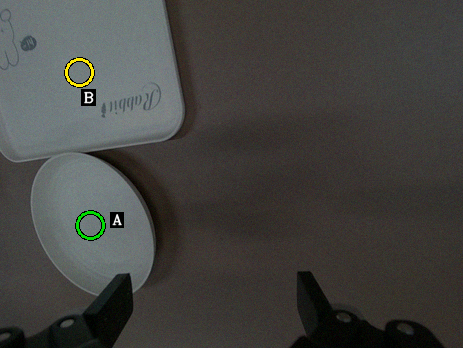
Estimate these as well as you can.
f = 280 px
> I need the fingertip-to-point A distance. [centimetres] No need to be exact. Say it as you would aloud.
twenty-nine centimetres
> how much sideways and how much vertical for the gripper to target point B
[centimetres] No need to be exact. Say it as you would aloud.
sixteen centimetres to the left, sixteen centimetres up
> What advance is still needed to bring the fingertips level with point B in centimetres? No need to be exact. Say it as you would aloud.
eighteen centimetres
